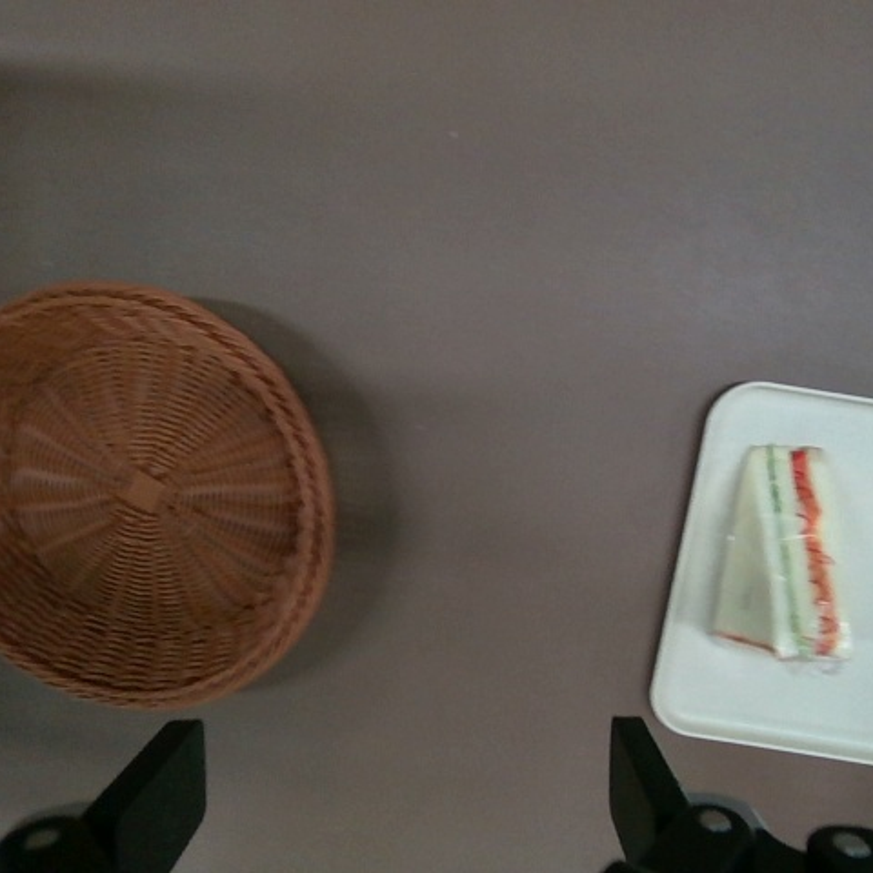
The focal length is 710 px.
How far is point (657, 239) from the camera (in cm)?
47.3
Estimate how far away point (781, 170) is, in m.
0.46
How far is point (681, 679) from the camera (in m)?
0.52
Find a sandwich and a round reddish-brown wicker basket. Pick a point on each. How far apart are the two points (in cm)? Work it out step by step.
Sandwich: pixel (782, 579), depth ≈ 45.0 cm
Round reddish-brown wicker basket: pixel (119, 490), depth ≈ 50.8 cm
Difference across the image ≈ 46.0 cm
Depth difference = 50.8 - 45.0 = 5.8 cm
Distance = √(difference across the image² + depth difference²) = √(46.0² + 5.8²) = 46.4 cm
